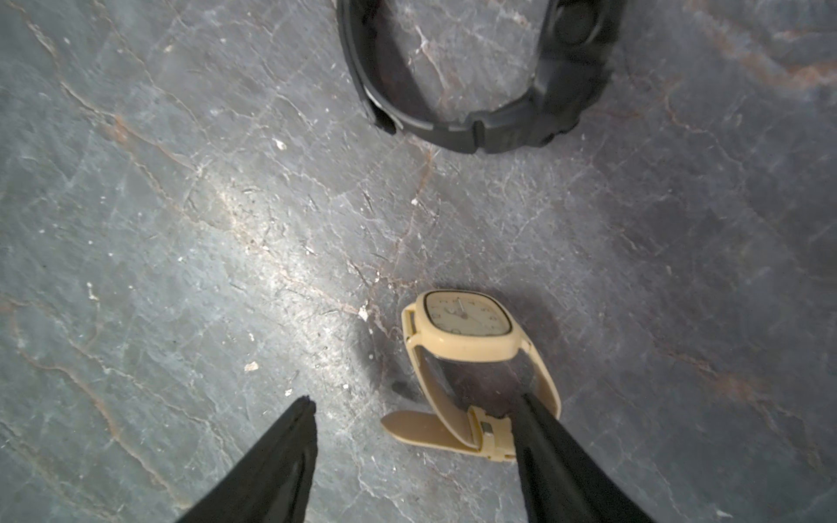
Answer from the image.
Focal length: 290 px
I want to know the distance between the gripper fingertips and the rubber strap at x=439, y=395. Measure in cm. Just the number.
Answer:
1.6
